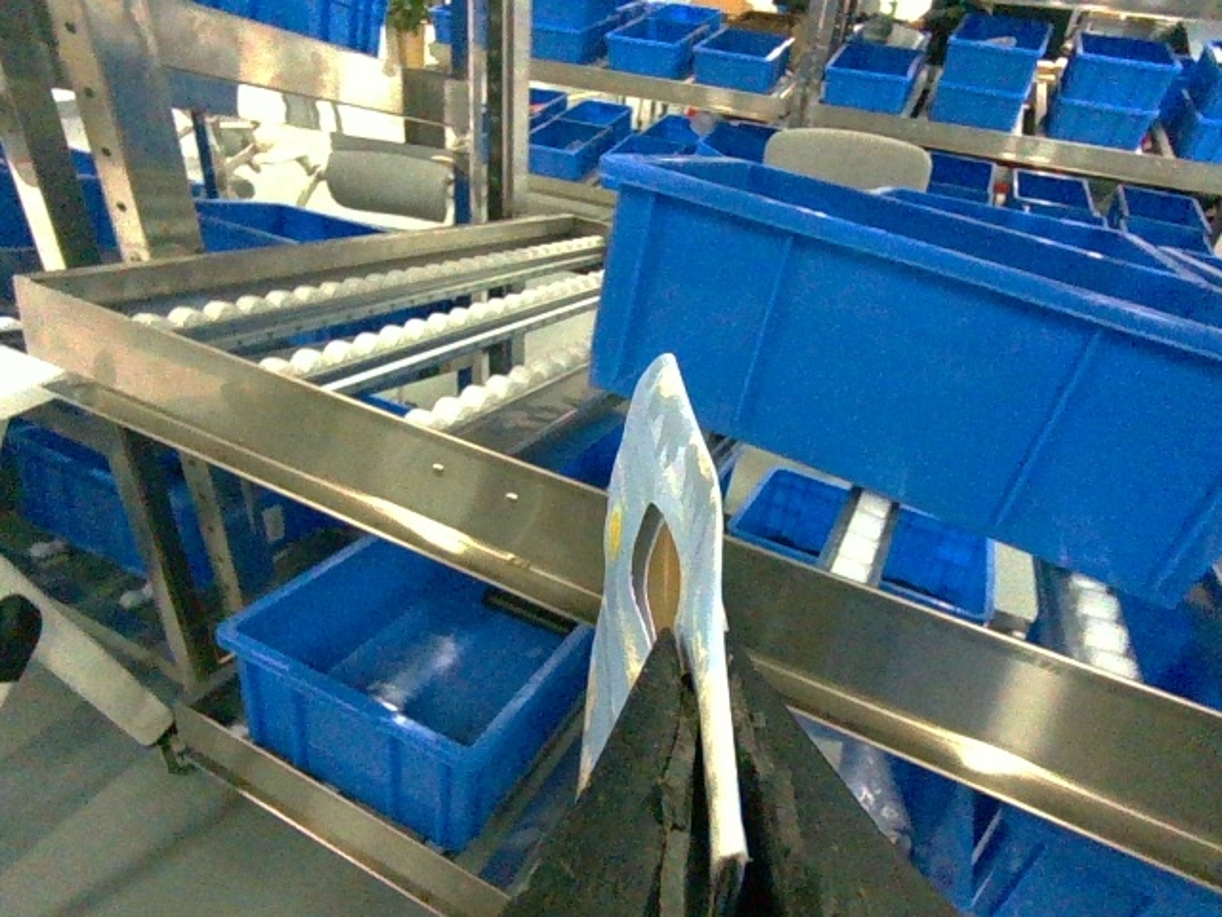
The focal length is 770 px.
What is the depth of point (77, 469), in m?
1.100
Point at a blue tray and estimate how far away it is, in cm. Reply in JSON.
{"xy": [371, 640], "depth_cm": 108.1}
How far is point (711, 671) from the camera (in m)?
0.083
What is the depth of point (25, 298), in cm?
64.4
